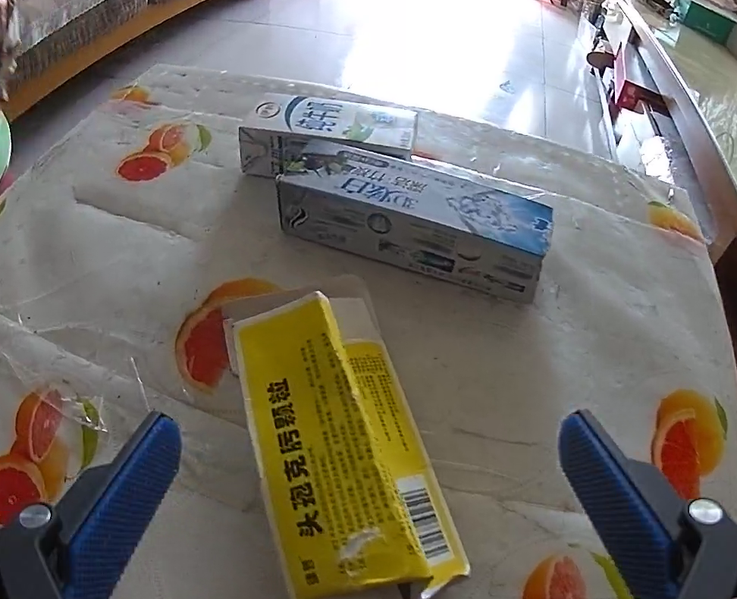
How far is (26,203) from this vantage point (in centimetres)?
26.3

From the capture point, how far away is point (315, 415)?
0.496ft

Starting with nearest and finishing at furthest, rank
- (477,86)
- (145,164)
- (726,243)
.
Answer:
(145,164) → (726,243) → (477,86)

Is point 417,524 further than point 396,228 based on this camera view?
No

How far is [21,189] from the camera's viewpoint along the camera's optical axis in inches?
10.66

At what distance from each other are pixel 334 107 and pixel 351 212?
0.321ft

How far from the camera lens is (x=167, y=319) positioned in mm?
221

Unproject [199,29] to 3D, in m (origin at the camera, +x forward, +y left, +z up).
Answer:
(1.536, 0.671, 1.059)

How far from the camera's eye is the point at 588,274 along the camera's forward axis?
0.865 feet

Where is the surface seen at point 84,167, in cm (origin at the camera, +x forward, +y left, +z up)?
(29.1, 21.2, 9.7)

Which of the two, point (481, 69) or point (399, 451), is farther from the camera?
point (481, 69)

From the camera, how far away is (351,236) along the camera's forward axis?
0.812ft

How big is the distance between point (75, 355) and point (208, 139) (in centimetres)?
18.9

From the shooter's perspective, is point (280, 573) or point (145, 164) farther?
point (145, 164)

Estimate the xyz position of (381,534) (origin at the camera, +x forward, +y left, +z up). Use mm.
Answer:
(126, -4, -70)

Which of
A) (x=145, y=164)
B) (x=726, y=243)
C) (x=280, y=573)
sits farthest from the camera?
(x=726, y=243)

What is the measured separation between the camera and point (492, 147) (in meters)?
0.341

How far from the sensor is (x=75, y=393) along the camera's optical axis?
18.9 cm

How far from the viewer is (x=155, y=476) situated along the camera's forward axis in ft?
0.308

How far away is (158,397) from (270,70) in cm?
136.0

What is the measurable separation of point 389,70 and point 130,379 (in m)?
1.420

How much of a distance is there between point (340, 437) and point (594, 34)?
2218mm

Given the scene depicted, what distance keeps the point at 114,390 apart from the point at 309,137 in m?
0.177
